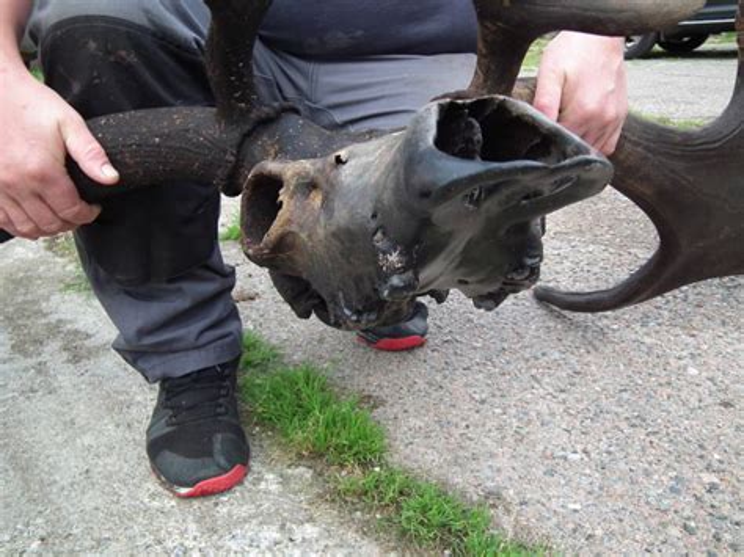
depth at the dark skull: 770mm
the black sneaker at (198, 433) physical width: 110mm
